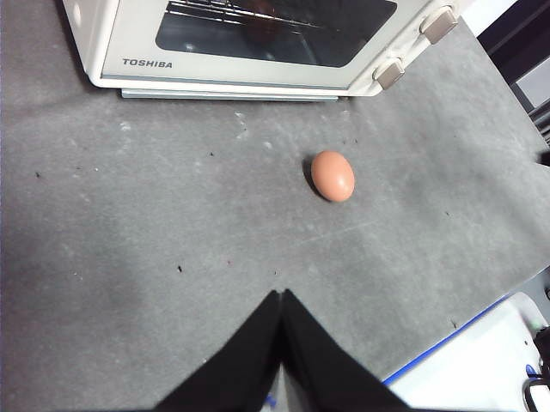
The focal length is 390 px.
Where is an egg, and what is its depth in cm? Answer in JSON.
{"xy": [333, 176], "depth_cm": 41.7}
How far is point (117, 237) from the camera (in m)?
0.30
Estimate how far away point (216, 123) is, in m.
0.40
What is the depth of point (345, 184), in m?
0.42
